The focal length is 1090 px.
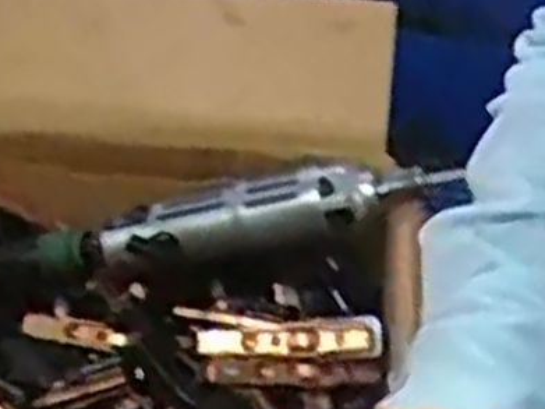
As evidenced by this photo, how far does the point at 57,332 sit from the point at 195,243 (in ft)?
0.325

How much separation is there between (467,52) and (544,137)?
4.407 ft

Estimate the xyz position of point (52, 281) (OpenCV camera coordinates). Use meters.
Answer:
(-0.130, 0.045, 0.651)

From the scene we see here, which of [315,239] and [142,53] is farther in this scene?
[142,53]

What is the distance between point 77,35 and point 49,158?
10.2 cm

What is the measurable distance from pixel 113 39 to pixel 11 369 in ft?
0.797

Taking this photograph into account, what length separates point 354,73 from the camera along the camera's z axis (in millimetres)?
722

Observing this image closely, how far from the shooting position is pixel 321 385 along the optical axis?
0.605 meters

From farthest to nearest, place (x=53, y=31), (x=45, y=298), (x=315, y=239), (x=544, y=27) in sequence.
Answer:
(x=53, y=31), (x=45, y=298), (x=315, y=239), (x=544, y=27)

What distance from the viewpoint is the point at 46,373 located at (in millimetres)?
614

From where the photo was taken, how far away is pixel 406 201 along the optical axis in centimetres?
57.9

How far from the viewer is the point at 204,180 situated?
27.63 inches

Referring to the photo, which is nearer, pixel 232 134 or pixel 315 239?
pixel 315 239

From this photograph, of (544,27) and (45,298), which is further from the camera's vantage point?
(45,298)

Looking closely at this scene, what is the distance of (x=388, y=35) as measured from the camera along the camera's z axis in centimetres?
72.0

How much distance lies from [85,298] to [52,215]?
0.218 ft

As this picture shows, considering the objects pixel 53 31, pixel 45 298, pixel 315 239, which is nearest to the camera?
pixel 315 239

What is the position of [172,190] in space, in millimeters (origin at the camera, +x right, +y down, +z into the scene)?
(-64, -9, 699)

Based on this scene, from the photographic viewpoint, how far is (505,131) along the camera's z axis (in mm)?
351

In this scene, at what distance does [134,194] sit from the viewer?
0.701 metres

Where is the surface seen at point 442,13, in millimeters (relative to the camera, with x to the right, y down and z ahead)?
(253, -285, 1616)

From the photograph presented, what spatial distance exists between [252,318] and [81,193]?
0.148 m

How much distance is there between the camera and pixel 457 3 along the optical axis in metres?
1.633
